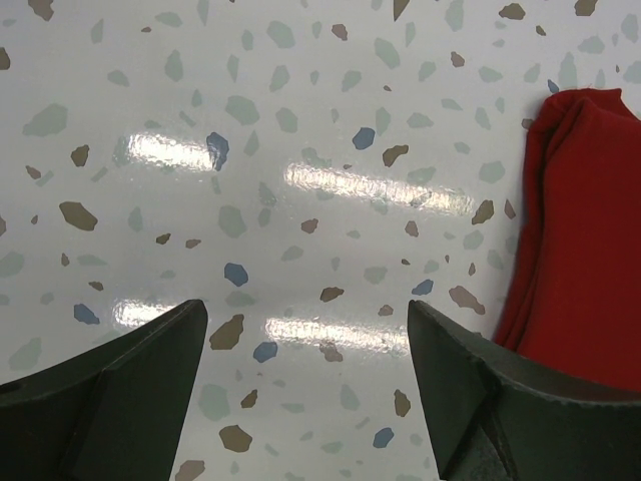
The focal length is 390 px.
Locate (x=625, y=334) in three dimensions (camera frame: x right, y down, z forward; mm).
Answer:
(208, 63, 269)

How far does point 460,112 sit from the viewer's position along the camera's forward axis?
25.3 centimetres

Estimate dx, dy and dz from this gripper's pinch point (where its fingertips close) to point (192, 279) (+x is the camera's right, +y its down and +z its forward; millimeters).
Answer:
(-71, -4, 80)

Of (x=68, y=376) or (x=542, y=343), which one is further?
(x=542, y=343)

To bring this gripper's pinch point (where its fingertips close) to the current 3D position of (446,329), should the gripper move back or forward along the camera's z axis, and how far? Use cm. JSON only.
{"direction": "back", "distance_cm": 3.9}

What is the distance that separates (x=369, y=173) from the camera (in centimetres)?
24.4

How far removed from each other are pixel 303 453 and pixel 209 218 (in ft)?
0.524

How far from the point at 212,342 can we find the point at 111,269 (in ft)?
0.233

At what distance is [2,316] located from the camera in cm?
21.1

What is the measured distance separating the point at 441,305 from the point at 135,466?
20.8cm

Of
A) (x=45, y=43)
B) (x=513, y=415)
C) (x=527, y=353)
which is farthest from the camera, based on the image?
(x=527, y=353)

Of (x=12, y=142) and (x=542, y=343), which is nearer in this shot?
(x=12, y=142)

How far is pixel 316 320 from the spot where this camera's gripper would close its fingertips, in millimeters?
99

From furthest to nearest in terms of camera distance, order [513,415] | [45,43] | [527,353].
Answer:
[527,353], [45,43], [513,415]

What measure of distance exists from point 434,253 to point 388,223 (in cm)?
3.7

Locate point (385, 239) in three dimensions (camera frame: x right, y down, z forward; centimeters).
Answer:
(3.7, -0.2, 24.9)

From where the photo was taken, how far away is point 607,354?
26.9 cm

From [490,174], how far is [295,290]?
0.150 metres

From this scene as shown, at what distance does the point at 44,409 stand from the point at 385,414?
0.230 m

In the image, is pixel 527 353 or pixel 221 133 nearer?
pixel 221 133

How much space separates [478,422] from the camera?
8.2cm

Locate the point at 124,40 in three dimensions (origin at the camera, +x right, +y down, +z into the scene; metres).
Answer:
(-0.112, -0.112, 0.213)

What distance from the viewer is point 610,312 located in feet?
0.874

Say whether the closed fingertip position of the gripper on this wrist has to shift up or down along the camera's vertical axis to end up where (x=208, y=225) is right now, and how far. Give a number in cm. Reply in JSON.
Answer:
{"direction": "up", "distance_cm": 3.5}

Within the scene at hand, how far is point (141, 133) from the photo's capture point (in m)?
0.218

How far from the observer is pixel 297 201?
0.237 meters

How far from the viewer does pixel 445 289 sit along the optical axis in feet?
0.852
